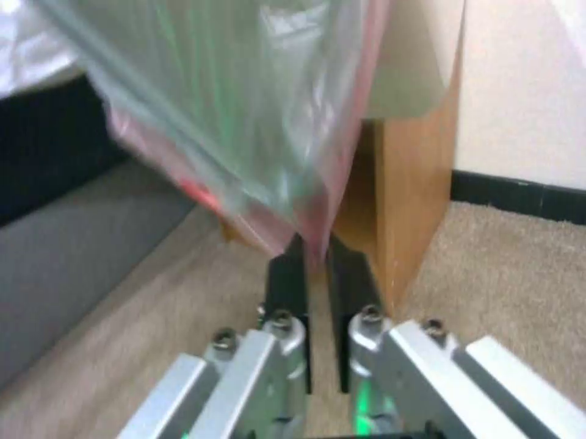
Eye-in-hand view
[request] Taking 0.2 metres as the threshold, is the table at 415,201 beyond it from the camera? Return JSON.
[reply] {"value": true}
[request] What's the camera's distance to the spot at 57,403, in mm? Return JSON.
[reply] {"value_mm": 458}
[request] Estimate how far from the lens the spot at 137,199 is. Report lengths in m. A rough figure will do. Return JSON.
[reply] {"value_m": 0.67}
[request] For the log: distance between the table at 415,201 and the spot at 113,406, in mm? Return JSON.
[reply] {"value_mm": 514}
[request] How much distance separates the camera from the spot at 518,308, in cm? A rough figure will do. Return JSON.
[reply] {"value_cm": 41}
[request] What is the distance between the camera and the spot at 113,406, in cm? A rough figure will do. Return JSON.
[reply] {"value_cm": 44}
